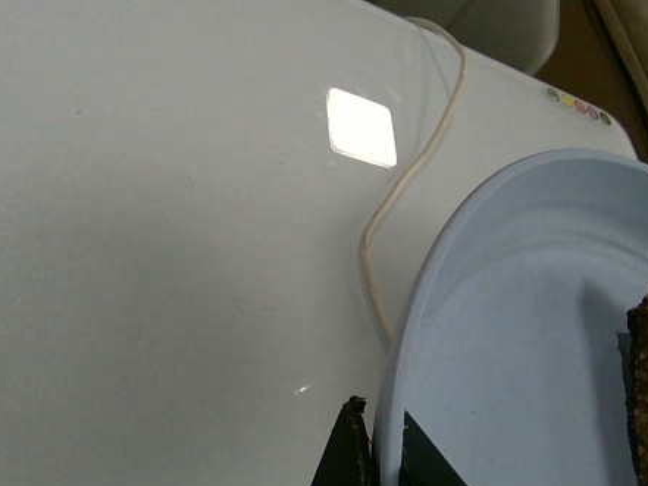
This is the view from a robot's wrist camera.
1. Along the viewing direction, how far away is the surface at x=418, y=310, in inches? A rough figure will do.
4 inches
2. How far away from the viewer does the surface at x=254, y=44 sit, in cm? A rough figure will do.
54 centimeters
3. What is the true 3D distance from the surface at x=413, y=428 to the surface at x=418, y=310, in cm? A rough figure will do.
2 centimeters
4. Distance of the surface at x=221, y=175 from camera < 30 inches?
Yes
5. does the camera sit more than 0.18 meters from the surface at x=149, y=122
Yes
